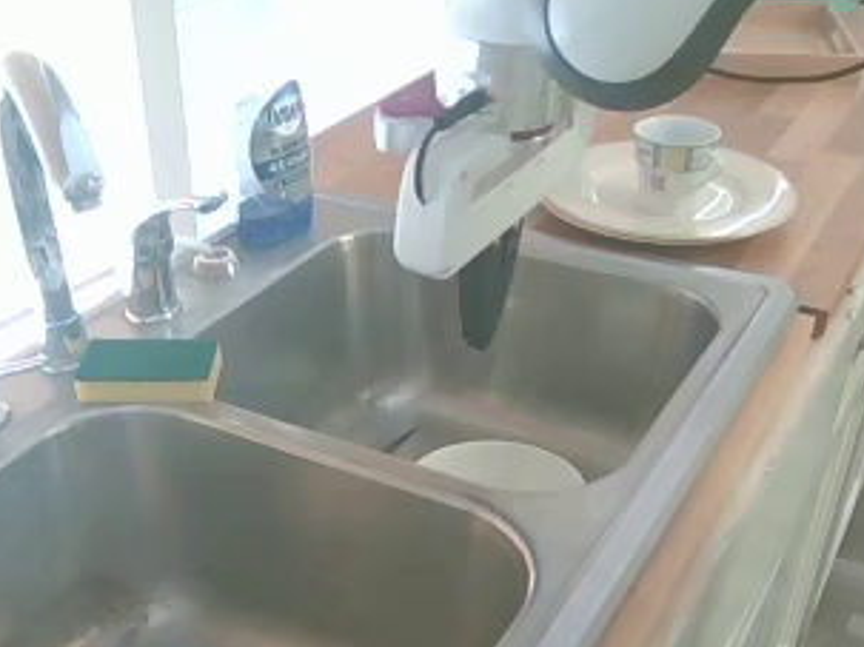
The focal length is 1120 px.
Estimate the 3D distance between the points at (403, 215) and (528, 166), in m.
0.108
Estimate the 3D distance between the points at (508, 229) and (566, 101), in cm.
10.3
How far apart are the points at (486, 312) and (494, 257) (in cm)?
4.3
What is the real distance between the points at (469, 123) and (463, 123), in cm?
0.6
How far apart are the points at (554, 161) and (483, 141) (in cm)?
11.3
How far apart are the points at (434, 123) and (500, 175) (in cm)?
7.9
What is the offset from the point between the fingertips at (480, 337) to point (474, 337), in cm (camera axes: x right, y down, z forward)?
-0.5, 0.1, -0.8
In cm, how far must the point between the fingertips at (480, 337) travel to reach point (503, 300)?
3.4
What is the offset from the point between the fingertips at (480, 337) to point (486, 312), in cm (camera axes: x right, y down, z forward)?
0.0, -1.5, -3.2
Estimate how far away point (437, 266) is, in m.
0.653
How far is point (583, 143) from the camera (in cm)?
76.9
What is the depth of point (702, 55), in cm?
50.9
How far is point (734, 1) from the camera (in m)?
0.490
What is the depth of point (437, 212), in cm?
63.6
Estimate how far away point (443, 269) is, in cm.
65.7
